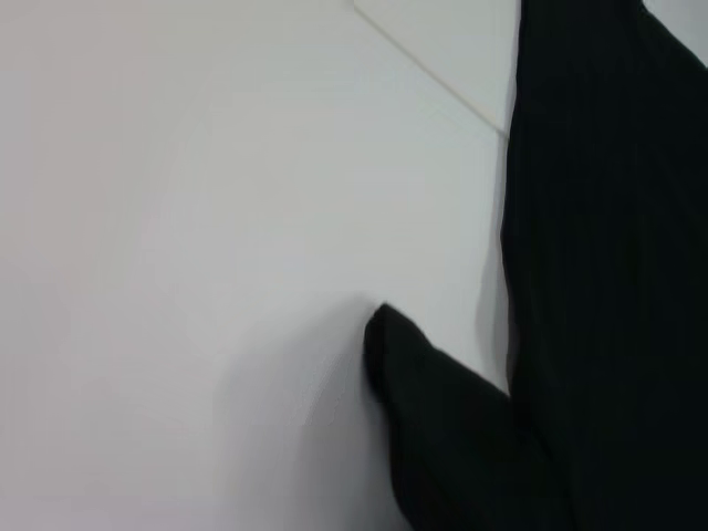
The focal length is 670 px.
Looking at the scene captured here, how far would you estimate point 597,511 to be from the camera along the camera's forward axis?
0.948 feet

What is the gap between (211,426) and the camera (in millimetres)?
205

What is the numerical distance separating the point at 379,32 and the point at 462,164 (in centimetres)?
7.6

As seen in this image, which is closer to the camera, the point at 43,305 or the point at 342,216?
the point at 43,305

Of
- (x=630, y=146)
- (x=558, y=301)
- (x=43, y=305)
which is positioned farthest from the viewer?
(x=630, y=146)

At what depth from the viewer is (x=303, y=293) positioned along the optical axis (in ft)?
0.80

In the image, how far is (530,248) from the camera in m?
0.34

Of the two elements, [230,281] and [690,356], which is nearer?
[230,281]

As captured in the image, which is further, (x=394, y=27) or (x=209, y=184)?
(x=394, y=27)

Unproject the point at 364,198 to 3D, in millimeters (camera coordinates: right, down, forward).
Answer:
(8, -30, 284)

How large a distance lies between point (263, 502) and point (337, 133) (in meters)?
0.15

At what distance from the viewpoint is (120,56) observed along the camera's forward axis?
234 mm

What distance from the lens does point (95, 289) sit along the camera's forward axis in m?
0.20

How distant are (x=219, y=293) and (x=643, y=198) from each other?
12.25 inches

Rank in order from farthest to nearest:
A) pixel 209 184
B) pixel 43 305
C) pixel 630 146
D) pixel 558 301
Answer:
1. pixel 630 146
2. pixel 558 301
3. pixel 209 184
4. pixel 43 305

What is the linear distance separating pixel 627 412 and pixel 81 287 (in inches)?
10.26

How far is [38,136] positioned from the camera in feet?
0.67

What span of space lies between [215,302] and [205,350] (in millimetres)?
17

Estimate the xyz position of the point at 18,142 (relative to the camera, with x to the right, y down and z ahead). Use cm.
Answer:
(-9.7, -3.7, 20.1)

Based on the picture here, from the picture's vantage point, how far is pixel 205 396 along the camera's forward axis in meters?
0.21

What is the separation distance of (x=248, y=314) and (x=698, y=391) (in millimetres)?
278

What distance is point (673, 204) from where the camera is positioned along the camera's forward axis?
453 mm

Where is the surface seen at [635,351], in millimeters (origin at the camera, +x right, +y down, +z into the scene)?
(152, 43, 357)
